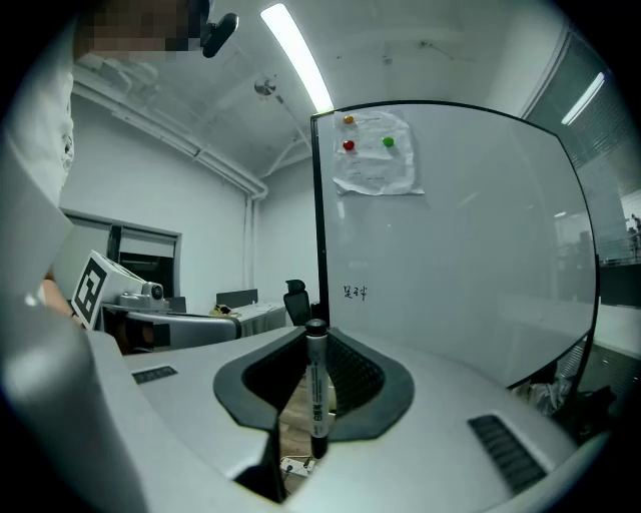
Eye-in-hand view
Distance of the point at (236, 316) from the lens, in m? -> 1.590 m
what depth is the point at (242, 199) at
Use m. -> 2.514 m
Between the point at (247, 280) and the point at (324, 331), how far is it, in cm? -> 269.6 cm
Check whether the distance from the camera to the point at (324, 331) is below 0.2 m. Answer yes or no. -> Yes
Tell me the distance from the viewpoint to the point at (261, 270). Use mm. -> 2594 mm
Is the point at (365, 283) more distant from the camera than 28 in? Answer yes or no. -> No
